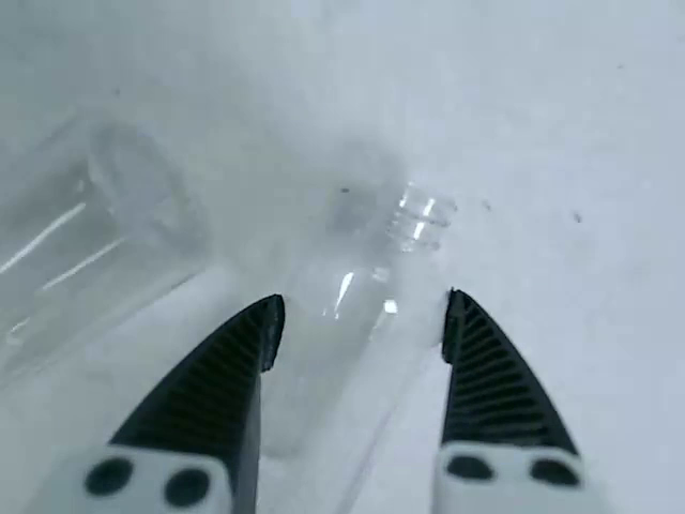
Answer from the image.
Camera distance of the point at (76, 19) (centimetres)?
11.3 centimetres
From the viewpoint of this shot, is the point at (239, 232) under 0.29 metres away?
Yes
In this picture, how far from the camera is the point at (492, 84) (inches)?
4.9 inches
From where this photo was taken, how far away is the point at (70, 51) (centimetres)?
11.6 centimetres
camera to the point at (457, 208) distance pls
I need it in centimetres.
13.6 centimetres
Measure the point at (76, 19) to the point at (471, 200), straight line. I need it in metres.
0.108 metres
